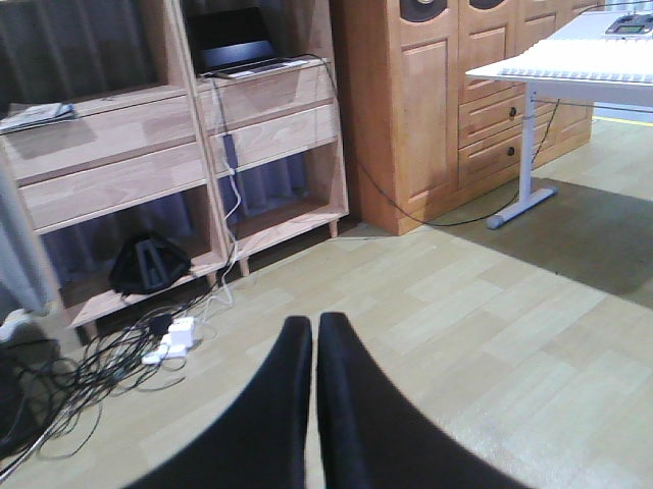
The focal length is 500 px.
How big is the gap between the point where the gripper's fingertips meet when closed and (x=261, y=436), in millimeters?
51

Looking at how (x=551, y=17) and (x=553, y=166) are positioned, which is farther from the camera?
(x=553, y=166)

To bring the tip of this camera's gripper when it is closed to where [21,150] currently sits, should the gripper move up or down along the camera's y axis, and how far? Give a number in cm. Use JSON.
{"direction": "up", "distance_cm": 23.6}

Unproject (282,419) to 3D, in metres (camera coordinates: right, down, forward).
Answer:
(-0.005, 0.029, 0.075)

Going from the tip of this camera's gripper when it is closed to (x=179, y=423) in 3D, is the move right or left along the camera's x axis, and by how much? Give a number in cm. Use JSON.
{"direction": "left", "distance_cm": 36.6}

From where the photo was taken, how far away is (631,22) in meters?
1.707

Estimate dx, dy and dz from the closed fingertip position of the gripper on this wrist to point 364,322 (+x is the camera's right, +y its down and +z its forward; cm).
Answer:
(16.3, 29.7, 154.6)

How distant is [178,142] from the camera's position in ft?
5.467

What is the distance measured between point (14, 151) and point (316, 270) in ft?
3.602

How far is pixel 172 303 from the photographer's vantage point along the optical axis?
1.900 m

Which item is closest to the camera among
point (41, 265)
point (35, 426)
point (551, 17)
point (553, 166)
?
point (35, 426)

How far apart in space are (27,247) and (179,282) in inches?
21.49

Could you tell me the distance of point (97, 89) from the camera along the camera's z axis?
181.0 centimetres

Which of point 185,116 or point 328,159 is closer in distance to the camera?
point 185,116

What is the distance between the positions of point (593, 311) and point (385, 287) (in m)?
0.662

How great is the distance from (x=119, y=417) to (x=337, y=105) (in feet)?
4.351

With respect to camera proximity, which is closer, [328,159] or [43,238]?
[43,238]

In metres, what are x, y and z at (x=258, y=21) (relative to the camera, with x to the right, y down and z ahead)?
(-0.217, -0.776, 1.942)

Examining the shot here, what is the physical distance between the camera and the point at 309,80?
1.893 meters

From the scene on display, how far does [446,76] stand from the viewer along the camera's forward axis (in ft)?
6.790

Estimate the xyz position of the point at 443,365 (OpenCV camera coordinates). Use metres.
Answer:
(0.365, 0.405, 1.446)

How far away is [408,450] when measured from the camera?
0.215 ft

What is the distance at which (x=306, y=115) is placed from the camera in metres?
1.925

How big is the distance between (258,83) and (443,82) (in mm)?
786

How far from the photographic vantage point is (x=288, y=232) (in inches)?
81.85

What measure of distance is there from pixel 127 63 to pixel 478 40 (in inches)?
55.41

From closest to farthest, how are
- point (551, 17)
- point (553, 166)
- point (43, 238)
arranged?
point (43, 238) → point (551, 17) → point (553, 166)
